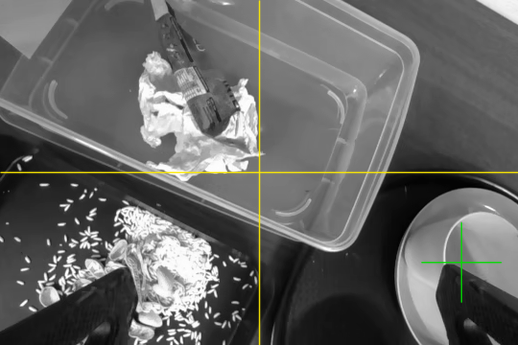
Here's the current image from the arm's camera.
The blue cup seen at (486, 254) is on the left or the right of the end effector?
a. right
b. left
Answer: a
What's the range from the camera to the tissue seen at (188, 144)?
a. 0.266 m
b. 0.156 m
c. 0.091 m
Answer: a
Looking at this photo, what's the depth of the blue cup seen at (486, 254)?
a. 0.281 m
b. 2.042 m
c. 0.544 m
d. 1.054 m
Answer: a
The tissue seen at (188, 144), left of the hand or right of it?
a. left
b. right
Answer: a
